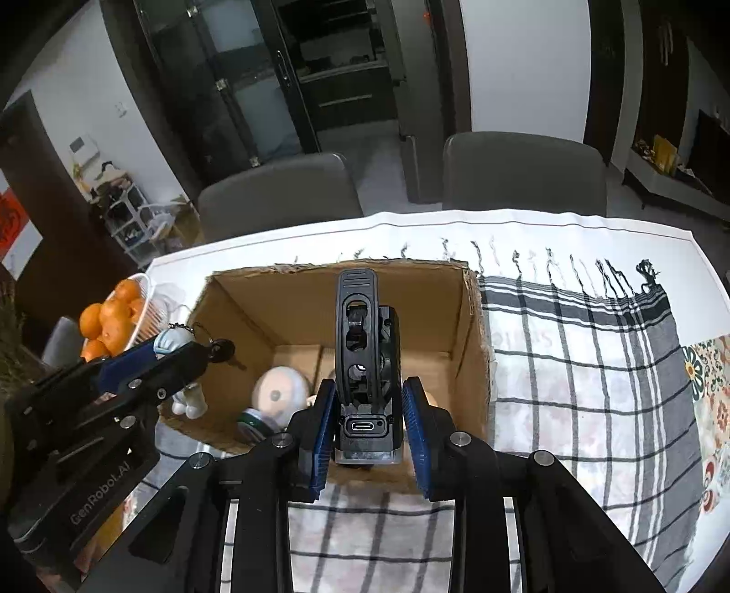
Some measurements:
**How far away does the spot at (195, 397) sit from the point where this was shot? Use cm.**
13.3 cm

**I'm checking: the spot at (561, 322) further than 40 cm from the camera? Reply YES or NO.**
NO

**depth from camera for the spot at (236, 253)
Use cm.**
50.9 cm

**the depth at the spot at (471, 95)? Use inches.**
32.7 in

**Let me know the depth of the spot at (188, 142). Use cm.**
112.1 cm

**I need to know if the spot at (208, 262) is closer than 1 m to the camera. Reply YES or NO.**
YES

